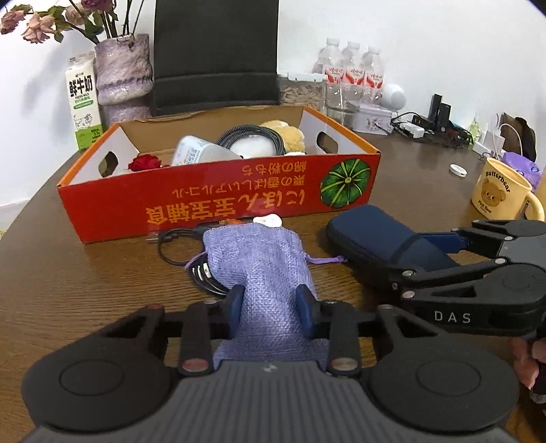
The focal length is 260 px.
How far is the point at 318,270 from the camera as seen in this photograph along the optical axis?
0.696ft

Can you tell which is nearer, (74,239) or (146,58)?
(74,239)

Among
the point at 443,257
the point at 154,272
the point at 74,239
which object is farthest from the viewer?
the point at 74,239

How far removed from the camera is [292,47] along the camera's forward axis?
52.3 centimetres

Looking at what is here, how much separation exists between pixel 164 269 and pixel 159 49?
454 mm

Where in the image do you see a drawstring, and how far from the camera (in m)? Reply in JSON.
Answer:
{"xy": [324, 260], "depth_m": 0.216}

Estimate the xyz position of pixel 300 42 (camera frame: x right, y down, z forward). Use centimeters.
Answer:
(7.5, -47.0, 51.7)

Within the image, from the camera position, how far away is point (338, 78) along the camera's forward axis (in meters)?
0.53

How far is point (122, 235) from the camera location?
228 mm

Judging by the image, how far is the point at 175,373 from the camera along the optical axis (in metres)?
0.06

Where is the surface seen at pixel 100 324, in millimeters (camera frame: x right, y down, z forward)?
(-132, 75, 155)

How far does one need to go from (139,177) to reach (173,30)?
0.40 meters

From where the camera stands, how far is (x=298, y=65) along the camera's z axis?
557 mm

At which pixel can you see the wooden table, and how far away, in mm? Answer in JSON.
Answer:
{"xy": [85, 279], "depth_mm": 187}

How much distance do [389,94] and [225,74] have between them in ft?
1.44

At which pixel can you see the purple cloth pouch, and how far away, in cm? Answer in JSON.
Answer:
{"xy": [259, 258], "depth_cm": 16.0}

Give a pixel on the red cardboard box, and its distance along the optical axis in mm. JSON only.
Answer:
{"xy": [218, 201], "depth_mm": 232}

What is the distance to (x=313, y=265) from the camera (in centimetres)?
21.6

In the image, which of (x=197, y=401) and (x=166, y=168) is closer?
(x=197, y=401)

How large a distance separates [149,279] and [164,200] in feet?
0.24

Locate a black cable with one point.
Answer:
(180,245)

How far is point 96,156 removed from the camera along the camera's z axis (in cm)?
25.8
